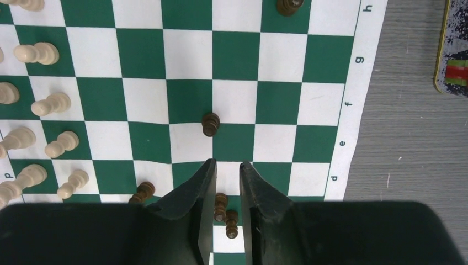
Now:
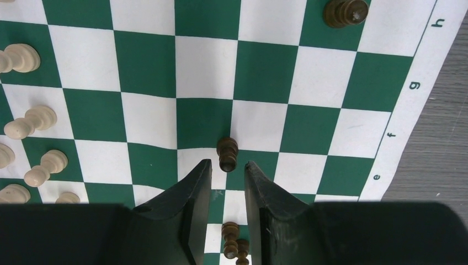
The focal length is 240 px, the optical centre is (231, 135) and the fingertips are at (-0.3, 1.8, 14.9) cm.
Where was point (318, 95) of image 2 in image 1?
[281, 72]
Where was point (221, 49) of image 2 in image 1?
[199, 39]
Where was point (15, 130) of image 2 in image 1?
[40, 106]
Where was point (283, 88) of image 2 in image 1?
[252, 68]
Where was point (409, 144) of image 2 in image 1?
[365, 112]
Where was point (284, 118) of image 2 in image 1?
[256, 94]
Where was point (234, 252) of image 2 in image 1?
[222, 215]
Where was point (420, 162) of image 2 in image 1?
[378, 128]
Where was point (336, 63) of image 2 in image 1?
[292, 44]
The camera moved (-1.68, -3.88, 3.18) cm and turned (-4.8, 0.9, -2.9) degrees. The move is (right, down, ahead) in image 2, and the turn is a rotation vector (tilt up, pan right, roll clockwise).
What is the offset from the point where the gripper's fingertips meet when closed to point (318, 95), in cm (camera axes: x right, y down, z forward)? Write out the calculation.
Same point in image 1: (281, 72)
Lens distortion: small
Corrected for the turn = (281, 72) rotated by (4.8, -0.9, 2.9) degrees = (282, 53)
Disparity in y = 53 − 95 = -42 px
Pixels from centre = 53 − 135 = -82 px
Depth = (focal length × move down − pixels from centre × move ahead) ÷ disparity = (240 × (-3.88) − (-82) × 3.18) ÷ (-42) = (-931.2 − (-260.76)) ÷ (-42) = -670.44 ÷ (-42) = 16.0 cm
Right of the camera = (x − centre x) × depth ÷ focal length = (318 − 231) × 16.0 ÷ 240 = 5.8 cm
Down from the camera = (y − centre y) × depth ÷ focal length = (95 − 135) × 16.0 ÷ 240 = -2.7 cm
From the fingertips = (right, down, depth) − fingertips = (5.8, -2.7, 16.0) − (-0.3, 1.8, 14.9) = (6.1, -4.5, 1.1) cm
If I closed now, would that point be between the fingertips? no
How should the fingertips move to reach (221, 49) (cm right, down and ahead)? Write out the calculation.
Same point in image 1: (199, 39)
Lens distortion: small
Corrected for the turn = (199, 39) rotated by (4.8, -0.9, 2.9) degrees = (199, 13)
Disparity in y = 13 − 49 = -36 px
Pixels from centre = 13 − 135 = -122 px
Depth = (focal length × move down − pixels from centre × move ahead) ÷ disparity = (240 × (-3.88) − (-122) × 3.18) ÷ (-36) = (-931.2 − (-387.96)) ÷ (-36) = -543.24 ÷ (-36) = 15.1 cm
Right of the camera = (x − centre x) × depth ÷ focal length = (221 − 231) × 15.1 ÷ 240 = -0.6 cm
Down from the camera = (y − centre y) × depth ÷ focal length = (49 − 135) × 15.1 ÷ 240 = -5.4 cm
From the fingertips = (right, down, depth) − fingertips = (-0.6, -5.4, 15.1) − (-0.3, 1.8, 14.9) = (-0.3, -7.2, 0.2) cm
If I closed now, would that point be between the fingertips? no
